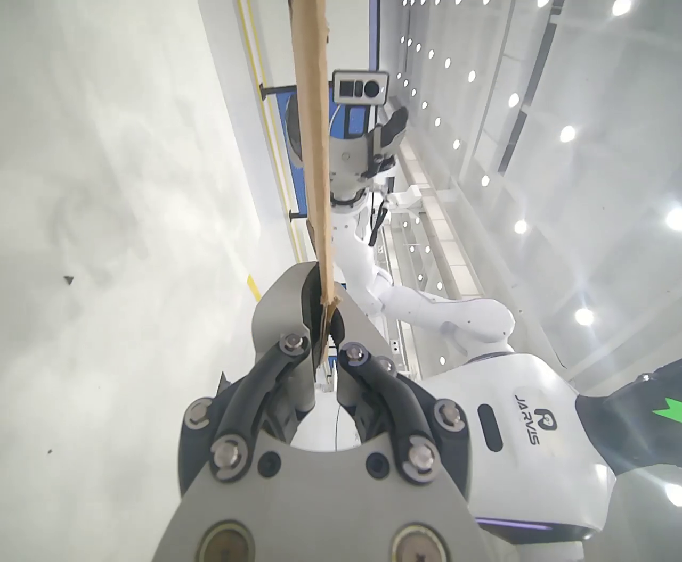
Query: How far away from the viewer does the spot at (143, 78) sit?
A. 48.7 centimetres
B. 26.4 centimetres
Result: B
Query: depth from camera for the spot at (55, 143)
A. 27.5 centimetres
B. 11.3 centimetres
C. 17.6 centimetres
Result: C
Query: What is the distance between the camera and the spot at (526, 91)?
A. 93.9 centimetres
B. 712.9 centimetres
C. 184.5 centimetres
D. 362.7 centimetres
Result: D
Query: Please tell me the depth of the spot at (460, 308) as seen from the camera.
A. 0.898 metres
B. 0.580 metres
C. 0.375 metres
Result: B
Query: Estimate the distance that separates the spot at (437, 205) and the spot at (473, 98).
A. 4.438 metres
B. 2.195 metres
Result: B
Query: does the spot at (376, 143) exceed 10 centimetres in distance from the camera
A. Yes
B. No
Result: A
